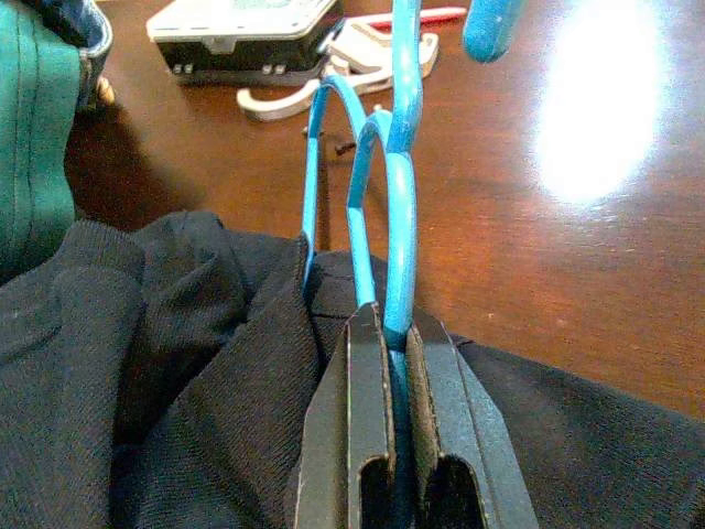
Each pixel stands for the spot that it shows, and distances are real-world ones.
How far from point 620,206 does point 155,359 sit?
0.22 m

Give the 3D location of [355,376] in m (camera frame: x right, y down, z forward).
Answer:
(0.001, 0.020, 0.074)

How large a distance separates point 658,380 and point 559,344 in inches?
1.35

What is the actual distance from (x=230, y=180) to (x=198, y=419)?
0.20m

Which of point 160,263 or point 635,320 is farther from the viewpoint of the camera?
point 635,320

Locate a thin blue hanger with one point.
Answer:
(399, 222)

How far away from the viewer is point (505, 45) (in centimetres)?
9.3

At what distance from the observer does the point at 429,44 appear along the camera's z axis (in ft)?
1.18

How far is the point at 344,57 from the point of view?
1.144 feet

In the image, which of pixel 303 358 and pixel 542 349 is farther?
pixel 542 349

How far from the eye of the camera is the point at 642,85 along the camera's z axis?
28.0 cm

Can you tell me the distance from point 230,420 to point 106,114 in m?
0.37

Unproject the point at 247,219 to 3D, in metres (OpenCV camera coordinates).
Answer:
(-0.060, -0.021, 0.264)

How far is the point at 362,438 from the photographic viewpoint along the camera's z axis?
0.06 meters

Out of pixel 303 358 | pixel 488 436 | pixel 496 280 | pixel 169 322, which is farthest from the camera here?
pixel 496 280

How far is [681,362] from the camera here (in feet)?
0.53

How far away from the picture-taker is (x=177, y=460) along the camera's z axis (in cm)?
12.6

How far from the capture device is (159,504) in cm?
11.9
